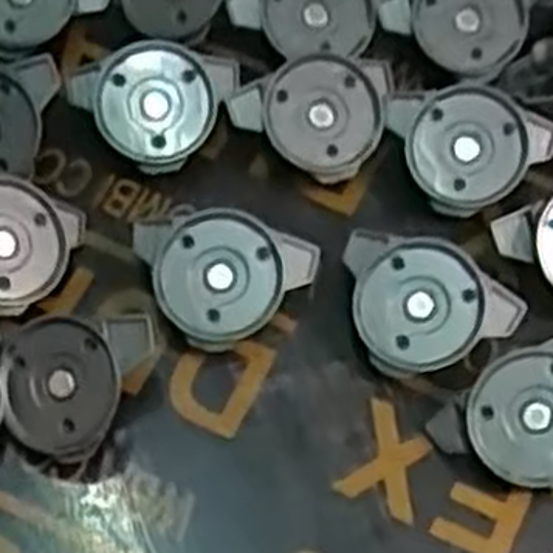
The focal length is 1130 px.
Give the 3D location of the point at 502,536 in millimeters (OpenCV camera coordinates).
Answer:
(72, 82, 354)

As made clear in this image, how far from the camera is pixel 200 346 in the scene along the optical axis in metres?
0.376

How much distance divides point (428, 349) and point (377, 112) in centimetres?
9.6

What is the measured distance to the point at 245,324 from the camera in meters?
0.376

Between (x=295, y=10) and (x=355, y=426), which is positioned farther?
(x=295, y=10)

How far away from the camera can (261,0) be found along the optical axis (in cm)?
43.8

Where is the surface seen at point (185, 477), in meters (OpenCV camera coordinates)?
(-0.030, 0.065, 0.362)

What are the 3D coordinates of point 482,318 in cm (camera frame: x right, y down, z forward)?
(6.7, 1.4, 37.1)

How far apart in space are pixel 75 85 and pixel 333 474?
0.556ft

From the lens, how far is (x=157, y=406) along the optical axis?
370 millimetres

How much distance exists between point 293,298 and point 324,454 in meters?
0.057

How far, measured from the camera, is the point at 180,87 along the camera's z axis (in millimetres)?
414

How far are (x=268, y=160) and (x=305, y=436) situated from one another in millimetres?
107

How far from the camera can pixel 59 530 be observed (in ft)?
1.135

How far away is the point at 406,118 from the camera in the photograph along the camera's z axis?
0.415m

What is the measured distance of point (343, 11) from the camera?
440 millimetres

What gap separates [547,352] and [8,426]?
0.171m

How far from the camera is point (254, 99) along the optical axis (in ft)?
1.360

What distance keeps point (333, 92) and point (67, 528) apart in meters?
0.181

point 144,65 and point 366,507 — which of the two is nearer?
point 366,507
